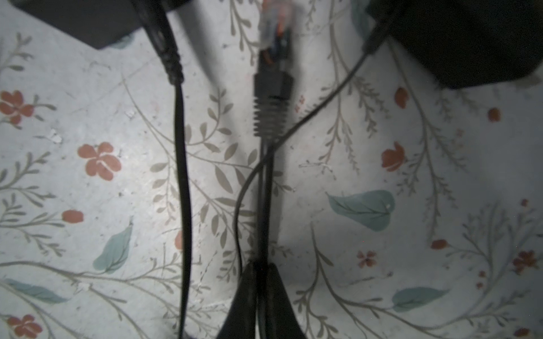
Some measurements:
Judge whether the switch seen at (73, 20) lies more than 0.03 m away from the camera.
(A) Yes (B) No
A
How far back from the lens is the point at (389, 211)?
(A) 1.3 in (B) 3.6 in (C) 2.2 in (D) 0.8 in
B
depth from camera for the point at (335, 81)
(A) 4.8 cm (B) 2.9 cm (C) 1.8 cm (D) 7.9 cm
D
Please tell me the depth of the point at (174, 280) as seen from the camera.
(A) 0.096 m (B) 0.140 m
A
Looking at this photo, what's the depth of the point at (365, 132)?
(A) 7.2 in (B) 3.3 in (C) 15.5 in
B
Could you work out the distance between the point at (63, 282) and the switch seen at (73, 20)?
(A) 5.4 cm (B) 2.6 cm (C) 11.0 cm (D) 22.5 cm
C
